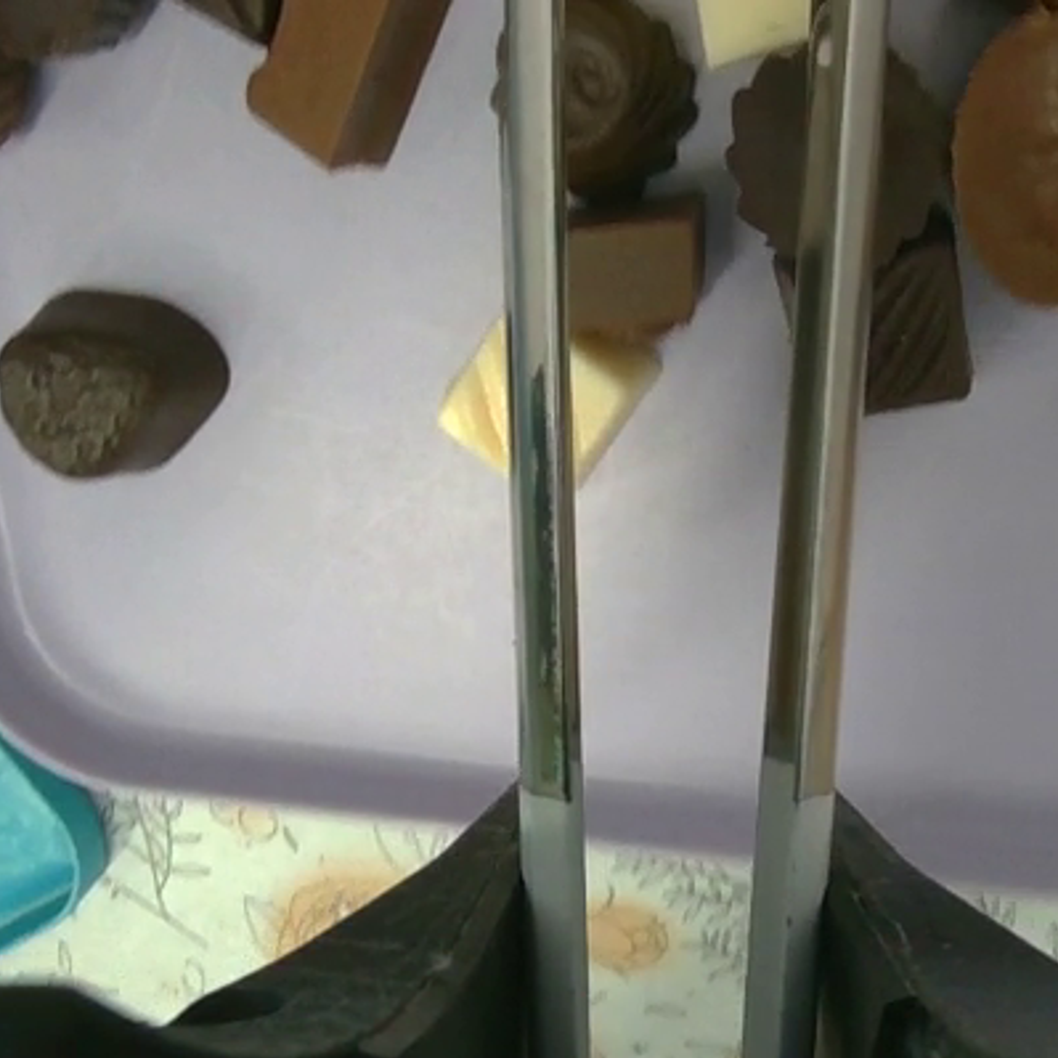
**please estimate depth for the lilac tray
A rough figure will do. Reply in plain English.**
It's roughly 8 inches from the lens.

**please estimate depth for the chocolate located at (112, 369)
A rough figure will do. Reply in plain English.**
It's roughly 7 inches from the lens.

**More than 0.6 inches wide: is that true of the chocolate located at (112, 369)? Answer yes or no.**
Yes

